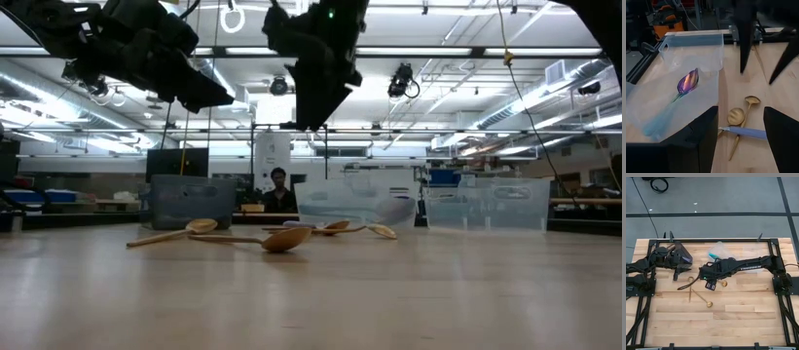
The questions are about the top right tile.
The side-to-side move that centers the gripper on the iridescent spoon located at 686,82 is 124 mm to the left.
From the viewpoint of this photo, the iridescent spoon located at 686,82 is 409 mm away.
